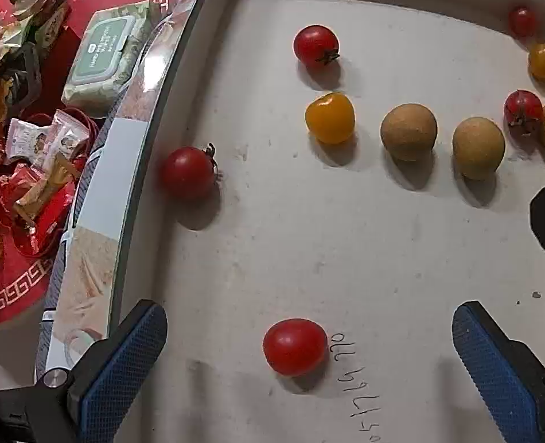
Euclidean distance point [8, 213] to point [534, 177] (cm):
49.4
range to point [534, 177] (cm):
14.4
lens-to-point [504, 311] distance (cm):
13.4
point [496, 146] z-depth (cm):
12.6
depth reading for point [337, 310] (cm):
14.1
depth reading for point [8, 213] (cm):
33.9
point [127, 348] depth (from camera) (cm):
8.4
point [332, 4] distance from lens (cm):
17.3
